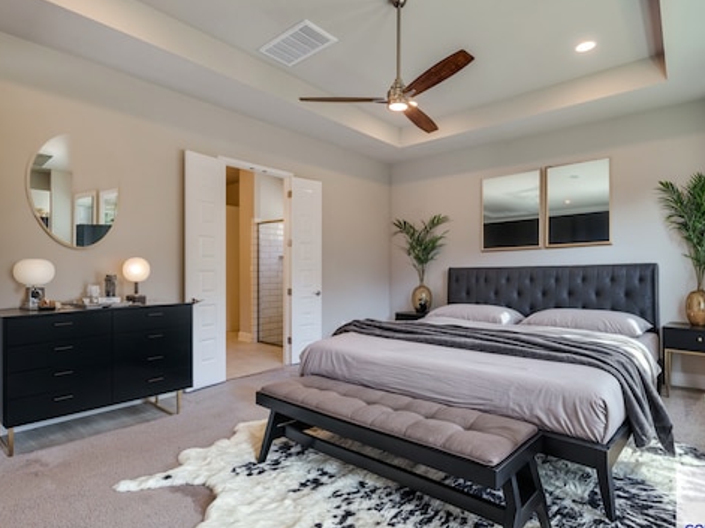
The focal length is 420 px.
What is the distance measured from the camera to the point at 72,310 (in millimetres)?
3153

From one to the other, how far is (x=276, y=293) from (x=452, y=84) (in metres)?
4.46

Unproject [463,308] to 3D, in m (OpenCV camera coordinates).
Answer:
(1.35, 0.55, 4.99)

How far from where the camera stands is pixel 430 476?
8.06 ft

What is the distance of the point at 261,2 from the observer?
318 cm

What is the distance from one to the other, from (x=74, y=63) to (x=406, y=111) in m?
2.77

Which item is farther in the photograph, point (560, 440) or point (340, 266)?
point (340, 266)

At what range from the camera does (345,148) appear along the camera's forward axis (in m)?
5.96

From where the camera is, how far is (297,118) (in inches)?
191

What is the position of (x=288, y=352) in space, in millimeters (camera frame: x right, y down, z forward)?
(-805, 1129, 5337)

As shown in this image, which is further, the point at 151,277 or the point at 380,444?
the point at 151,277

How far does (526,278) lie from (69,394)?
15.4ft

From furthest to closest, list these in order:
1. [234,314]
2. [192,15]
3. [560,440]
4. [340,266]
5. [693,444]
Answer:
[234,314] > [340,266] > [192,15] > [693,444] > [560,440]

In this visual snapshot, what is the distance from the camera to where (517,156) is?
535 cm

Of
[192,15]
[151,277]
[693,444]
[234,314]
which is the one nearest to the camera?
[693,444]

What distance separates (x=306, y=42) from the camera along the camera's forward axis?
3.67 metres

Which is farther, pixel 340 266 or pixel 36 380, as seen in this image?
pixel 340 266

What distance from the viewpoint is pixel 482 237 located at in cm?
565

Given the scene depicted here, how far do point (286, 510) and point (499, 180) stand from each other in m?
4.71

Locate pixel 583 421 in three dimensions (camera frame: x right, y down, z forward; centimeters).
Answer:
(114, 78, 200)

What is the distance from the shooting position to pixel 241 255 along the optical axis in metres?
7.61

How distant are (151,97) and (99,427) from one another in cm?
296

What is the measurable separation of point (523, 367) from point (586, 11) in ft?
9.07
